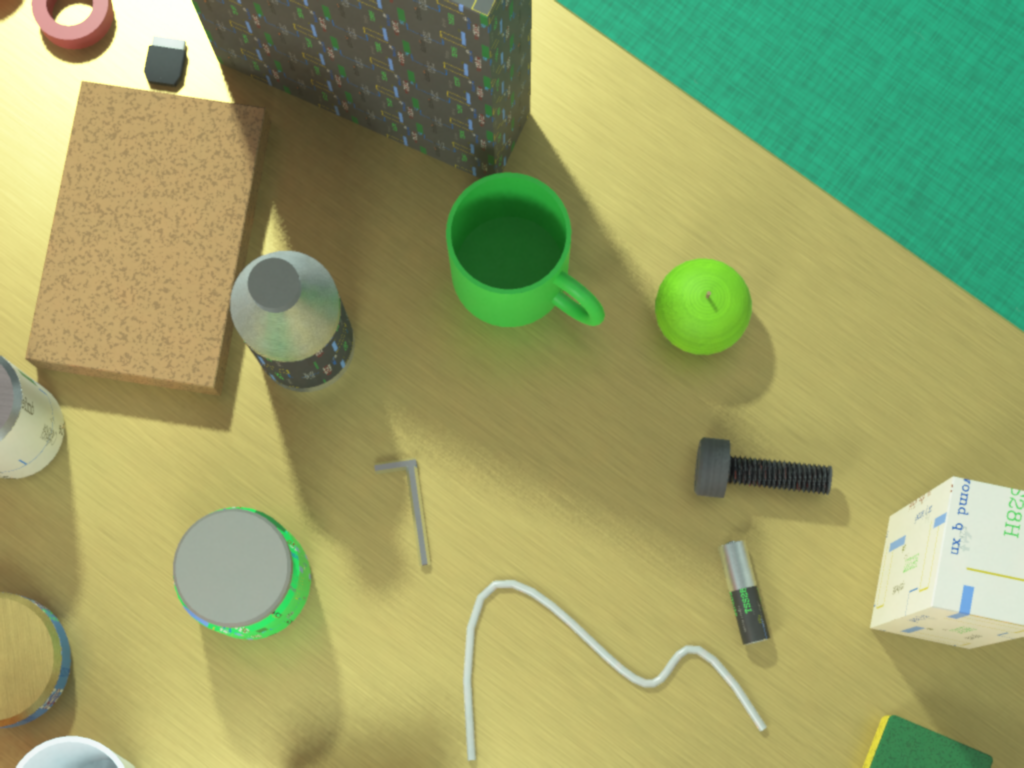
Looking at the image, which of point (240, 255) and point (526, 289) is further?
point (240, 255)

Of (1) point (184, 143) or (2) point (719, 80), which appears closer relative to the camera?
(1) point (184, 143)

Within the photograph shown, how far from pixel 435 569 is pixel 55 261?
320 mm

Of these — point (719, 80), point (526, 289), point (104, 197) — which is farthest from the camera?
point (719, 80)

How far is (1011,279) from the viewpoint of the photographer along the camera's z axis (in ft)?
6.424

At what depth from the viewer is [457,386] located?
1.326 metres

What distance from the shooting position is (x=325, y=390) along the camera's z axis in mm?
1326

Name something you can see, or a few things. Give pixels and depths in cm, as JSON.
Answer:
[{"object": "box", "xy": [955, 566], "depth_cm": 110.7}]

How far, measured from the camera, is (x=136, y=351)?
4.259ft

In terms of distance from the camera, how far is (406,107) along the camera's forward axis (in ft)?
4.156

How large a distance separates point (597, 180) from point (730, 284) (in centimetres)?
13.0

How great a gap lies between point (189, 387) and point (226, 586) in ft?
0.529

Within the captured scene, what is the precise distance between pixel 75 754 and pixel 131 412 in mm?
228

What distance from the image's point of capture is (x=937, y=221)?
77.51 inches

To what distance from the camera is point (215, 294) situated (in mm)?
1305

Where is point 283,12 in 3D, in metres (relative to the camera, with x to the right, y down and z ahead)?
(-0.136, -0.221, 1.191)

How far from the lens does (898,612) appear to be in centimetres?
120.2

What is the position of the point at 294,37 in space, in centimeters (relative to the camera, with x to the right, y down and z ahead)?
(-13.4, -21.3, 123.0)
